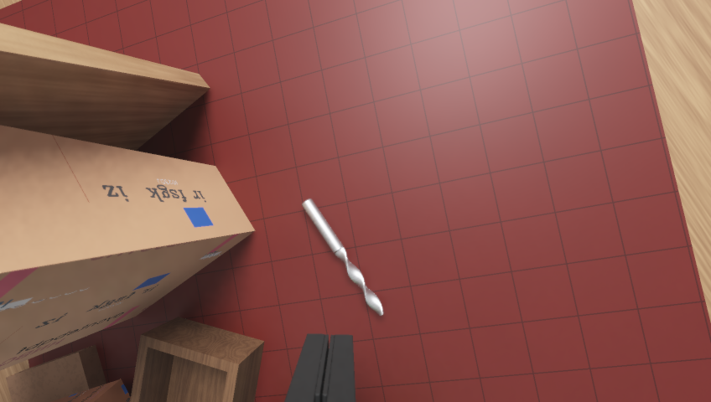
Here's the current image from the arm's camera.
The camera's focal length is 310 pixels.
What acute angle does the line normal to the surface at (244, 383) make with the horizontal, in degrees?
0 degrees
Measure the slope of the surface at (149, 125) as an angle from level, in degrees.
70 degrees
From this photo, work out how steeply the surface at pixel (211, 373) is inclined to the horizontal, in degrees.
0 degrees
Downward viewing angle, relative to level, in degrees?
79 degrees
